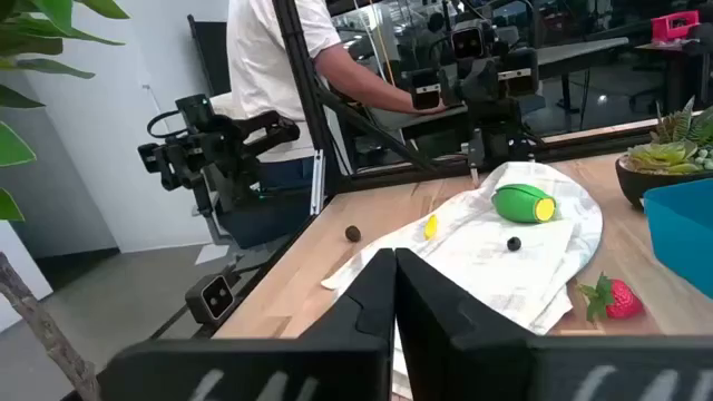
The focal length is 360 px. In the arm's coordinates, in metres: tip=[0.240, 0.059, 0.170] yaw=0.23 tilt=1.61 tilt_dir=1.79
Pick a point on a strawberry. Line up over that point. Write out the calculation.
Strawberry: pixel (615, 302)
Where the gripper would land: below the picture
Offset right in the picture ≈ 0.165 m
Offset up in the picture ≈ 0.157 m
Picture right, in the arm's axes = (cos(yaw), sin(yaw)) = (cos(0.23), sin(0.23)) = (0.974, 0.228)
Picture up, in the arm's axes = (-sin(yaw), cos(yaw)) = (-0.228, 0.974)
Move = offset right * picture right + offset up * picture up = 0.165 * (0.974, 0.228) + 0.157 * (-0.228, 0.974) = (0.125, 0.191) m
Goal = tip + move = (0.240, 0.059) + (0.125, 0.191) = (0.365, 0.250) m
Length of the move = sqrt(0.125^2 + 0.191^2) = 0.228 m
Lined up before moving (within 0.02 m)? 0.228 >= 0.02, so no
